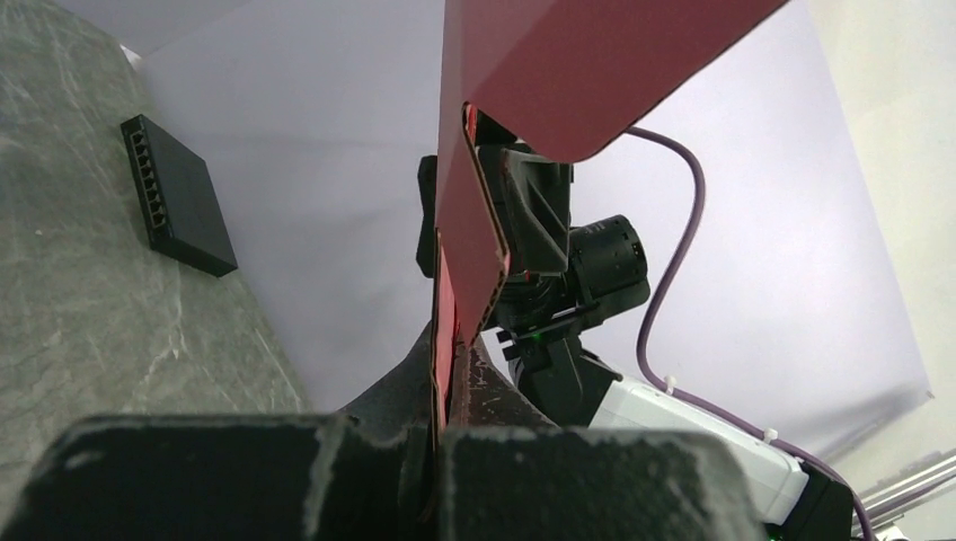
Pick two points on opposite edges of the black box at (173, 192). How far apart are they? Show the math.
Real size ≈ 16.9 cm
Edges: (151, 121), (198, 268)
Apparent size = sqrt((198 - 151)^2 + (268 - 121)^2) = 154 px
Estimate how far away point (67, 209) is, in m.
0.378
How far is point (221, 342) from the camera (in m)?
0.494
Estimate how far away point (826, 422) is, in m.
0.767
